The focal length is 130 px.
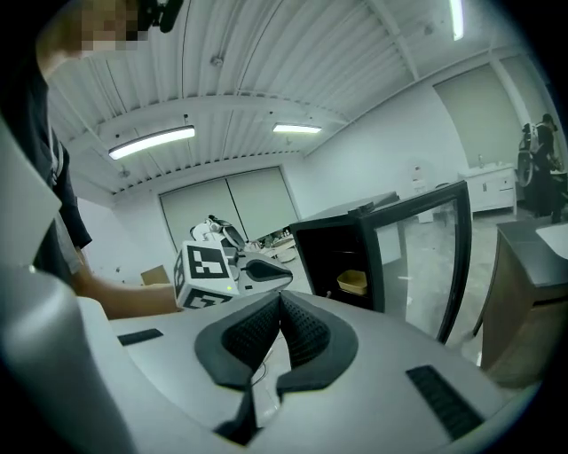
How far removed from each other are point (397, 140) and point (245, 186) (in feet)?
13.22

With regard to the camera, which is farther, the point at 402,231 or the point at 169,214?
the point at 169,214

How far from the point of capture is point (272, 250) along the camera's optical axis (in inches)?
140.62

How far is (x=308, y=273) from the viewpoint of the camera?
0.66 m

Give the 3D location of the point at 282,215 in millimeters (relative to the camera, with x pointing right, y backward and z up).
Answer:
(-12, -4155, 274)

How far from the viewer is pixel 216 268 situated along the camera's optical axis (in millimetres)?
158

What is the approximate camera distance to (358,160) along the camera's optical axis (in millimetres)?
3107

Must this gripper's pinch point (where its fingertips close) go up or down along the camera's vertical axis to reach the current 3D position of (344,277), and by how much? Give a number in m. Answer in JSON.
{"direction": "down", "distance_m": 0.230}

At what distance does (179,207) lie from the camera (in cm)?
291.9

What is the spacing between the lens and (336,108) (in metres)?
2.45

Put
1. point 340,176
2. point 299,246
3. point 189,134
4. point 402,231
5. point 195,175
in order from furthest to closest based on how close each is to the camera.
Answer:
point 340,176, point 195,175, point 189,134, point 299,246, point 402,231

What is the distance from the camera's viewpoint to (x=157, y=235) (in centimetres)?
253.5

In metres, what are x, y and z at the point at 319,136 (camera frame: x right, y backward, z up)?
(1.152, -3.684, 2.743)

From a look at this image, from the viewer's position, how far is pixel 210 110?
1.42 m

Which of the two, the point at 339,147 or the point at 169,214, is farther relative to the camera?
the point at 339,147

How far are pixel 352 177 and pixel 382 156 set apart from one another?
3.296 ft

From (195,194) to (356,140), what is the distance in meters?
4.47

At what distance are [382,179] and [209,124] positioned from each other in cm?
389.6

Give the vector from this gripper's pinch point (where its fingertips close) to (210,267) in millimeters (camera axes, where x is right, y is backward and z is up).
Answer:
(-83, -46, 0)

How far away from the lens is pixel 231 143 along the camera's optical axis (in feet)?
8.82

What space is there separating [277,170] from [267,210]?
4.484 feet

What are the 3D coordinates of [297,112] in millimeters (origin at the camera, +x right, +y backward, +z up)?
(281, -2115, 2150)

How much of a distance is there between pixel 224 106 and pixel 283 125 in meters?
1.05

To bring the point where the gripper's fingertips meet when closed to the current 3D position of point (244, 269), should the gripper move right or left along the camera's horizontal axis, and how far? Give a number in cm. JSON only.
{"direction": "left", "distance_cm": 5.9}

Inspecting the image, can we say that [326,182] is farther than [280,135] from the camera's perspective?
Yes

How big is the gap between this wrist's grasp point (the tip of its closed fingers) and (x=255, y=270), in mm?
149

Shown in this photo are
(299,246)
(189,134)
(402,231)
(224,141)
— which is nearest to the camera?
(402,231)
